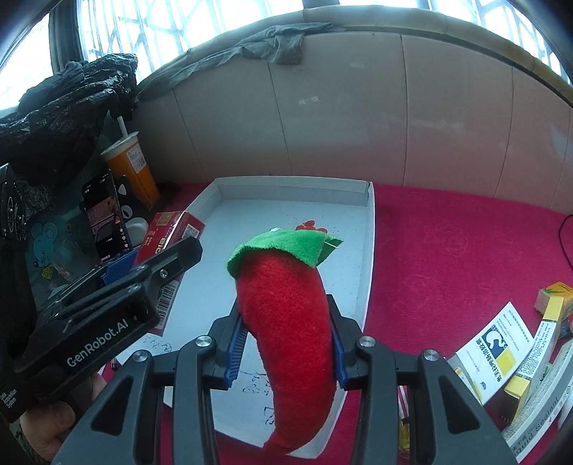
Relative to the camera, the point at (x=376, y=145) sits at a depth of 11.7 inches.
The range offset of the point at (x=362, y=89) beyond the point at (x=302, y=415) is 6.7 inches.
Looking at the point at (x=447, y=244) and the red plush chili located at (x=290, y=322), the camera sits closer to the red plush chili located at (x=290, y=322).
